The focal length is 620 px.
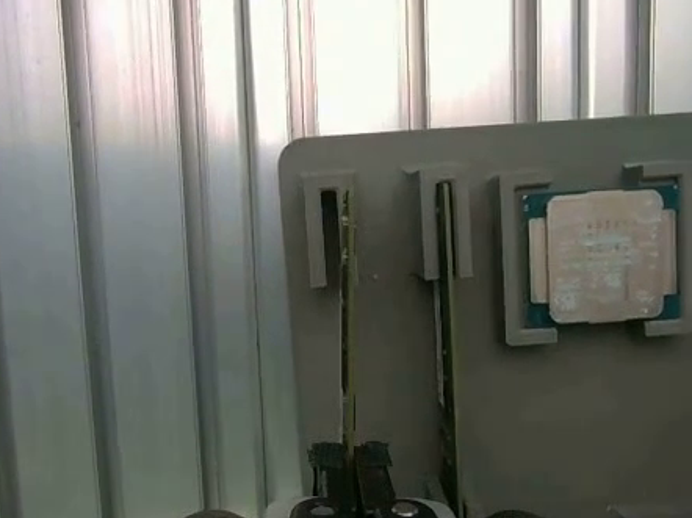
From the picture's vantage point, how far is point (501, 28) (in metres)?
0.223

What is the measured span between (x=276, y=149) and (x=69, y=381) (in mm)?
116

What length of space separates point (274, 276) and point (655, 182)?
0.133 meters

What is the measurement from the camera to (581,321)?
0.207 m

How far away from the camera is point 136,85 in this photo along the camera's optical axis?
21.9 cm

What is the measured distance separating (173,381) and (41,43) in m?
0.131

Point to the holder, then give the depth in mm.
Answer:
(569,413), 222 mm

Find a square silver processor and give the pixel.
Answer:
(598,255)

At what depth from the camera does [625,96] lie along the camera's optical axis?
0.225 meters

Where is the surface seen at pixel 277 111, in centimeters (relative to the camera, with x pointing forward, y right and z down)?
(22.1, -2.5, -5.3)

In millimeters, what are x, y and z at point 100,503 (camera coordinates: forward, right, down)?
(227, -94, 93)

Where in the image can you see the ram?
(348, 309)

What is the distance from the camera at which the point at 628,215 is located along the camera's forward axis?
205 mm

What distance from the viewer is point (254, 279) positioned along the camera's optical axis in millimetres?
225

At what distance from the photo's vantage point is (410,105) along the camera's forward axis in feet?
0.732

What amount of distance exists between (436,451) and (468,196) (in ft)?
0.299

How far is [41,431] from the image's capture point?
0.740 ft
